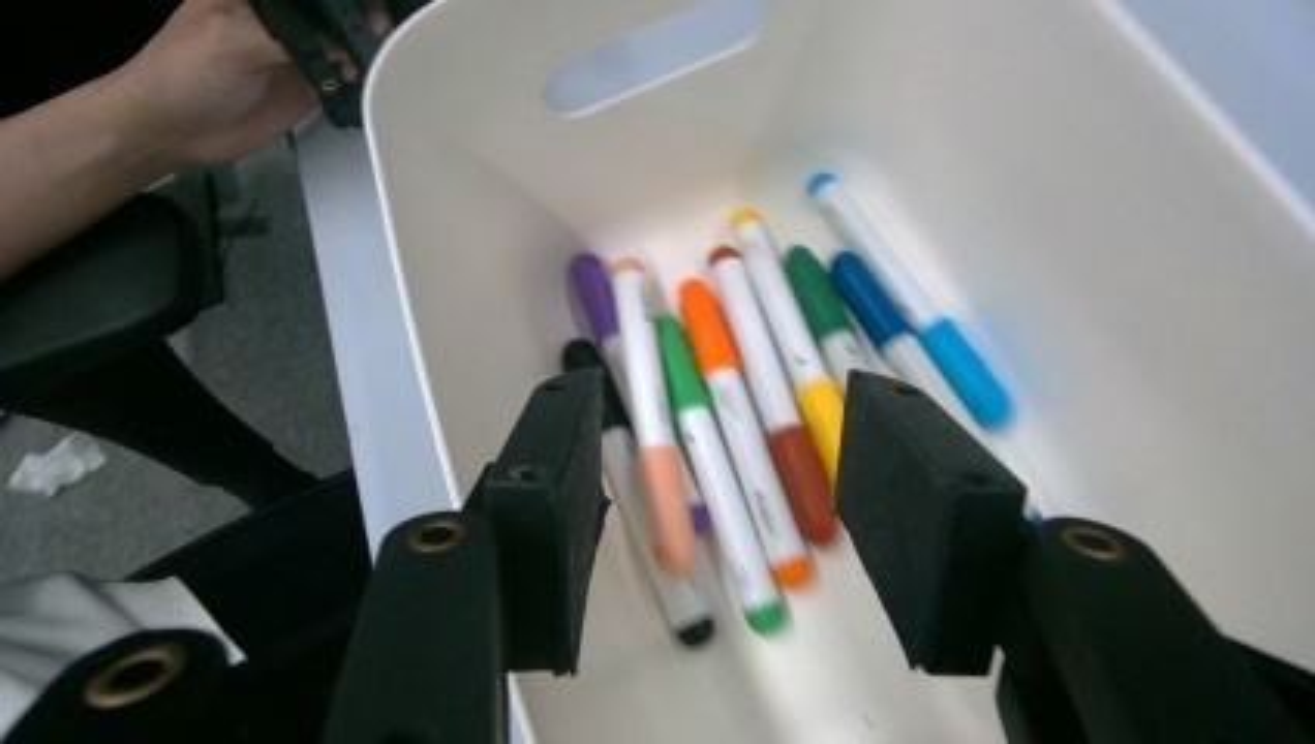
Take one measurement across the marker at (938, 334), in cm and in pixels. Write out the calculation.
Real size ≈ 13.1 cm
Opposite edges: (817, 174), (1004, 422)
Apparent size = sqrt((1004 - 817)^2 + (422 - 174)^2) = 311 px
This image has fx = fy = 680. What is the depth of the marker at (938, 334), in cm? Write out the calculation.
Depth = focal length * real size / apparent size = 680 * 13.1 / 311 = 28.6 cm
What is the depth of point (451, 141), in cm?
22.1
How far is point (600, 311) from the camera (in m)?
0.289
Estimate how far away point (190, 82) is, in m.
0.295
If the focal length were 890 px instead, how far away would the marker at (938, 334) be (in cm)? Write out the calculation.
Depth = focal length * real size / apparent size = 890 * 13.1 / 311 = 37.5 cm
